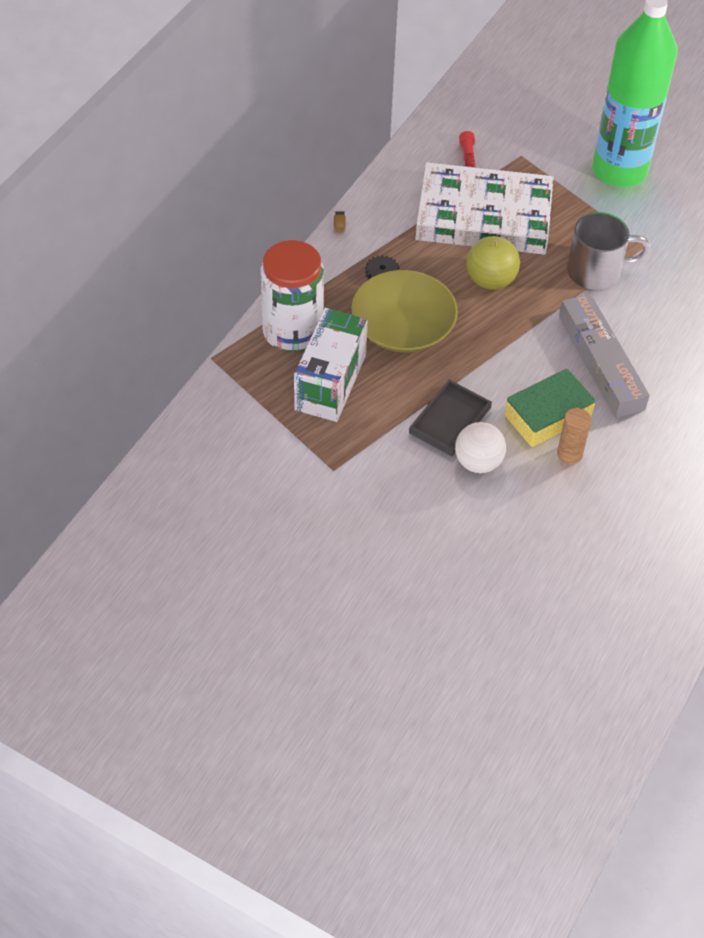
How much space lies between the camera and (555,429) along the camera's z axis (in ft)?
6.800

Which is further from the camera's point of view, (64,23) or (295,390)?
(64,23)

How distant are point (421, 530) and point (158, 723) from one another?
423 millimetres

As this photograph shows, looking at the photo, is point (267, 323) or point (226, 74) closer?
point (267, 323)

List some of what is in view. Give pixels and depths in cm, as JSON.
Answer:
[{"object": "bowl", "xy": [405, 310], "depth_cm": 220.6}, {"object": "mug", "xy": [601, 250], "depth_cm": 218.0}]

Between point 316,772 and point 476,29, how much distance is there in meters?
2.535

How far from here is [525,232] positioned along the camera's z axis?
2.264 metres

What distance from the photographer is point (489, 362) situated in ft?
7.093

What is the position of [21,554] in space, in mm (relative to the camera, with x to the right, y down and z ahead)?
(-569, 148, 2654)

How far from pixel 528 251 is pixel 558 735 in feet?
2.570

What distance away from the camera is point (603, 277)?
7.291 feet

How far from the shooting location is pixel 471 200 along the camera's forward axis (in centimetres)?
230.0

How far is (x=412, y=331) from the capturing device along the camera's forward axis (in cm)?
218.4

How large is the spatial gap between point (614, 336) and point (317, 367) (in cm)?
42.8

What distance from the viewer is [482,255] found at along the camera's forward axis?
2.190 m

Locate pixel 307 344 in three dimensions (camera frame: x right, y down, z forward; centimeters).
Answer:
(-6.2, -17.3, 215.1)

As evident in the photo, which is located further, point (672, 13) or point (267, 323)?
point (672, 13)

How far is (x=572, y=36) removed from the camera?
2580 millimetres
